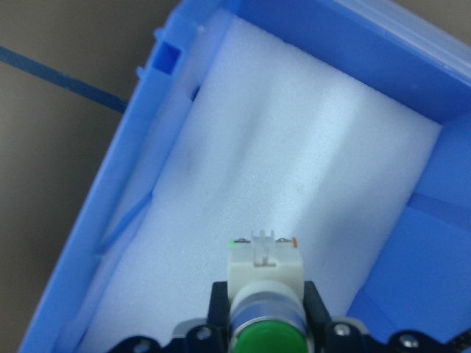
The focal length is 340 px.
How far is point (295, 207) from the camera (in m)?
0.27
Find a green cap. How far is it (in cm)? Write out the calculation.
Pixel: (268, 336)
Edge pixels: (238, 336), (304, 336)
Apparent size = 304 - 238 = 66 px
Real size ≈ 2.2 cm
Depth = focal length × real size / apparent size = 340 × 2.2 / 66 = 11.3 cm
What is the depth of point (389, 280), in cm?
25.5
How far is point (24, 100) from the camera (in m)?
0.26
